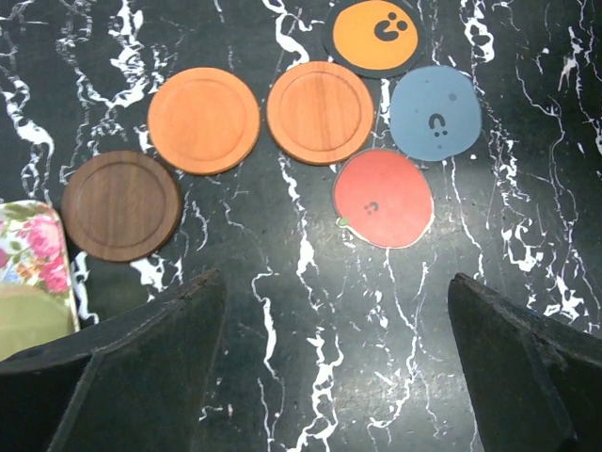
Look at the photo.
Tell me the width of the marked orange coaster near [204, 117] in the real world. Give it in inches. 3.5
Tell me the width of the grey-blue coaster near [436, 118] in the real world. Give it in inches. 3.2
Find the depth of the grey-blue coaster near [436, 118]. Give it in inches. 14.0
how far the grey-blue coaster near [436, 118] from the floral tray near [13, 231]
Give it in inches. 14.0
